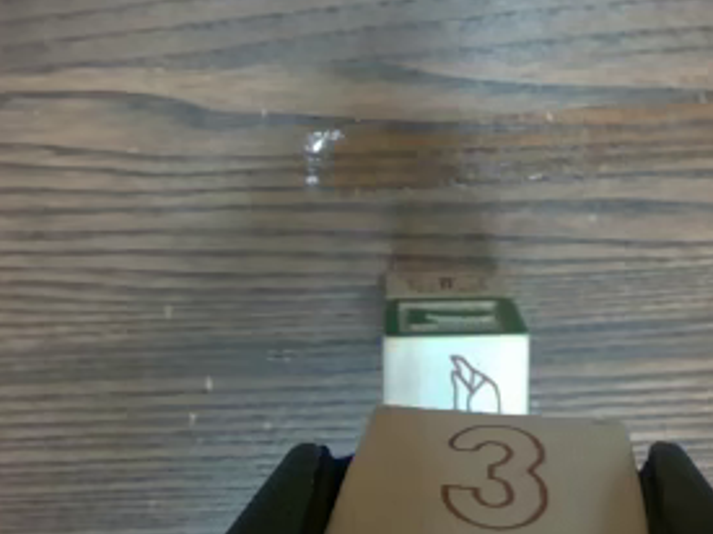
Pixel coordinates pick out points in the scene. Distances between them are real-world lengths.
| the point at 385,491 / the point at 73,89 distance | 17 centimeters |
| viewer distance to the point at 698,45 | 21 centimeters |
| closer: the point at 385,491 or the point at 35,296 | The point at 385,491 |
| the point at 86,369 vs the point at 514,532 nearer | The point at 514,532 |
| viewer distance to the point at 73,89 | 22 centimeters |
